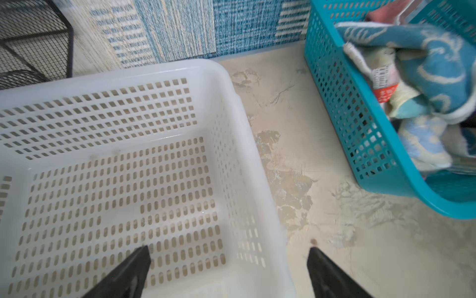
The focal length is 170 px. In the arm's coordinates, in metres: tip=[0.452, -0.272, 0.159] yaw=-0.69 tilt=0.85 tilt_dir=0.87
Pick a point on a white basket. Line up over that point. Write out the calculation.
White basket: at (131, 166)
Going straight down, the gripper lands at: (226, 226)
Error right in the image ≈ -0.146 m
Error up in the image ≈ 0.081 m
Image right, in the arm's axes = (cos(yaw), sin(yaw)) = (cos(-0.69), sin(-0.69)) = (0.771, -0.637)
Image up, in the arm's axes = (-sin(yaw), cos(yaw)) = (0.637, 0.771)
Move = error right × image right + error up × image up = -0.146 × (0.771, -0.637) + 0.081 × (0.637, 0.771) = (-0.061, 0.155) m
Goal = tip + move = (0.452, -0.272) + (-0.061, 0.155) = (0.391, -0.117) m
Length of the move = √((-0.061)² + 0.155²) = 0.167 m
Lined up already (within 0.02 m)? 0.167 ≥ 0.02, so no
